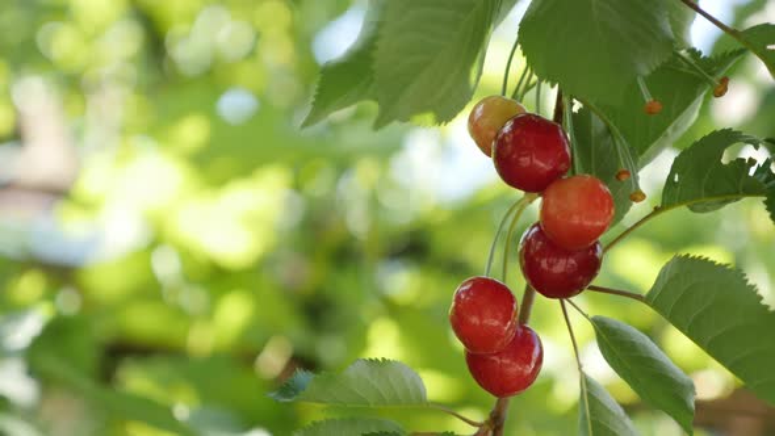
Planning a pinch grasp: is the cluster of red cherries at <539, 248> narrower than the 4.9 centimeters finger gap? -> Yep.
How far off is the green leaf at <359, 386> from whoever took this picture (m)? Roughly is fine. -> Approximately 0.35 meters.
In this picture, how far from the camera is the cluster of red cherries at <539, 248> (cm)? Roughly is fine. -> Approximately 34 centimeters.
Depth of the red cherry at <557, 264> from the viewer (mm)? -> Approximately 329 millimeters.
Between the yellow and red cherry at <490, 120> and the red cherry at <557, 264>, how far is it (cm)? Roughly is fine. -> Approximately 5 centimeters.
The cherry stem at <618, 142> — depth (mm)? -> Approximately 337 millimeters.
